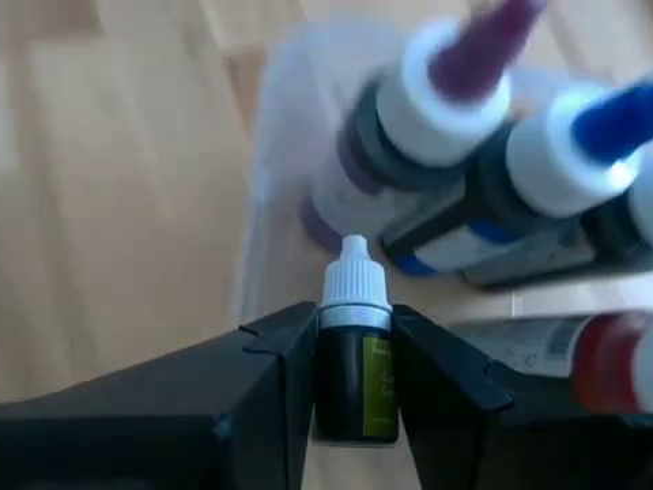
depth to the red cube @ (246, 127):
red cube not found
tub stand taller bottles (x, y):
(302, 134)
